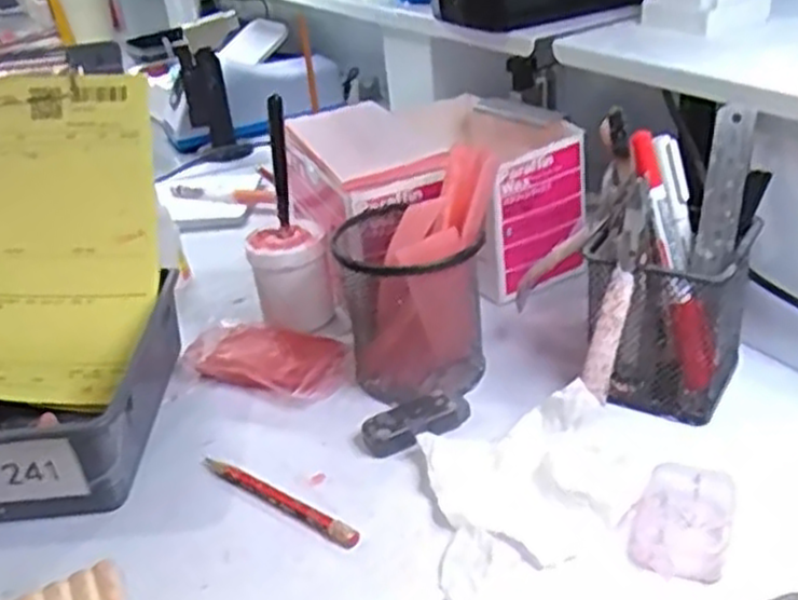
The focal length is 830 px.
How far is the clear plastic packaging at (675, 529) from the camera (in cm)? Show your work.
Edges: (689, 466), (668, 577)
True span across the line of sight ≈ 5.3 cm
Apparent span = √((689 − 668)² + (577 − 466)²) = 113 px
Distance = focal length × true span / apparent span = 830 × 5.3 / 113 = 38.9 cm
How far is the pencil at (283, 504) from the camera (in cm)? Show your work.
Edges: (205, 459), (358, 543)
True span across the line of sight ≈ 9.1 cm
Apparent span = √((358 − 205)² + (543 − 459)²) = 175 px
Distance = focal length × true span / apparent span = 830 × 9.1 / 175 = 43.2 cm
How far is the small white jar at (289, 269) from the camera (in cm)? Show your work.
Edges: (278, 226), (303, 332)
True span across the line of sight ≈ 7.5 cm
Apparent span = √((303 − 278)² + (332 − 226)²) = 109 px
Distance = focal length × true span / apparent span = 830 × 7.5 / 109 = 57.1 cm
